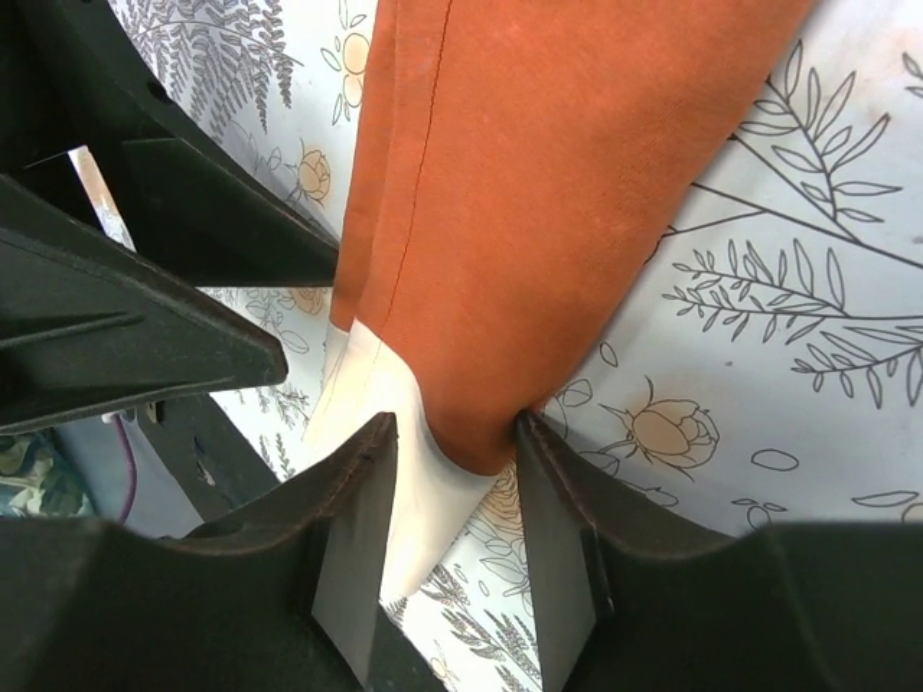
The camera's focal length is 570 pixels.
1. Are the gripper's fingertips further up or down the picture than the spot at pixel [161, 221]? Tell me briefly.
In the picture, the gripper's fingertips appear further down.
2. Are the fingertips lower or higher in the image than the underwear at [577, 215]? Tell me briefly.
In the image, the fingertips appear lower than the underwear at [577, 215].
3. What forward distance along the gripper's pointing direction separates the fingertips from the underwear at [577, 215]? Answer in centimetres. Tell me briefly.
Roughly 1.1cm.
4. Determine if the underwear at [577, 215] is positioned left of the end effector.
no
